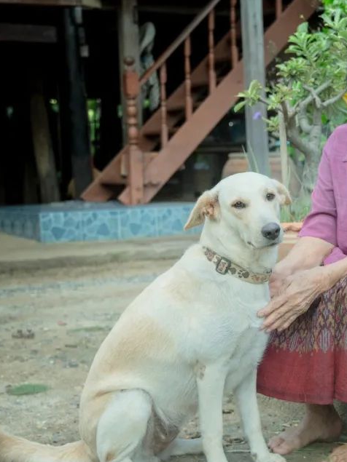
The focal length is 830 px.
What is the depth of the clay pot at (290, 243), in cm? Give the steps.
Edges: (286, 222), (281, 260)
True span ≈ 23.9 cm
Apparent span = √((286 − 281)² + (260 − 222)²) = 38 px
Depth = focal length × true span ÷ apparent span = 830 × 23.9 ÷ 38 = 522.0 cm
